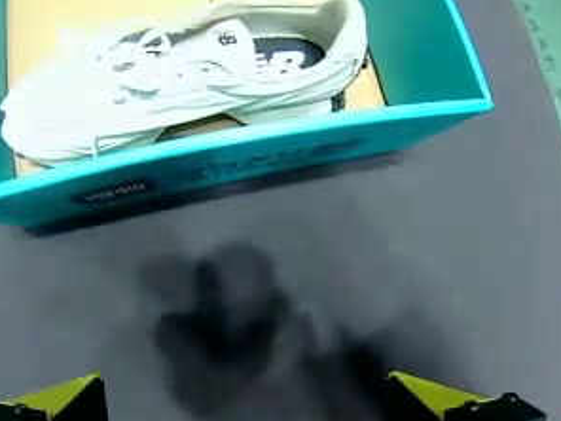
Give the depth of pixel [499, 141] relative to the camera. About 412 millimeters
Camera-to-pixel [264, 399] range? About 330 millimeters
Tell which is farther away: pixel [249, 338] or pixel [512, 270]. Pixel [512, 270]
